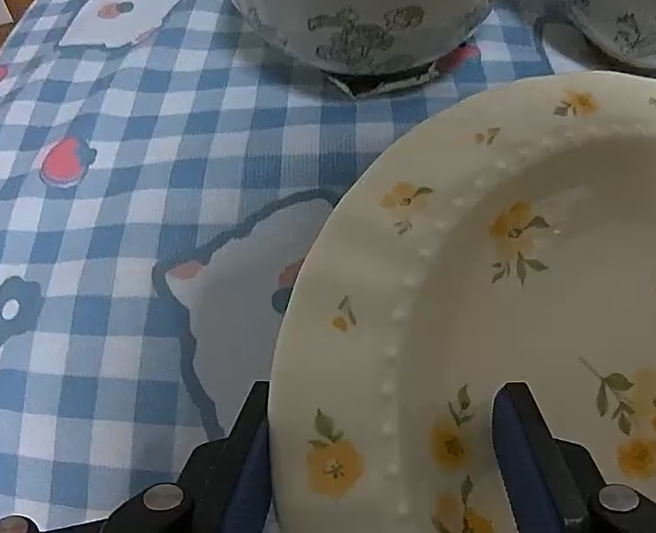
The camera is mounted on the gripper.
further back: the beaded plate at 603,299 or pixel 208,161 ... pixel 208,161
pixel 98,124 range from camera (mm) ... 223
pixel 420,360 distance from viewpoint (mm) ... 117
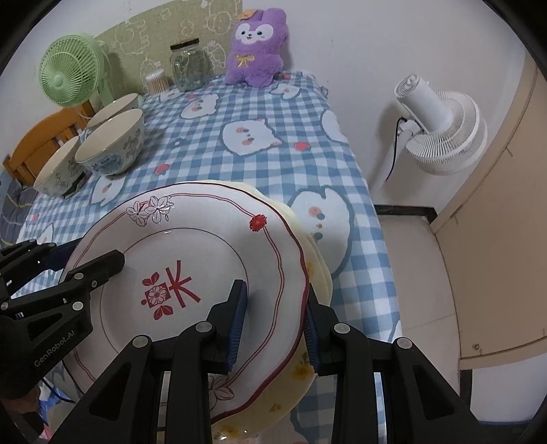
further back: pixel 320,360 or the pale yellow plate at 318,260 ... pale yellow plate at 318,260
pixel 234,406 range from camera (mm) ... 75
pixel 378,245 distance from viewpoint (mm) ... 190
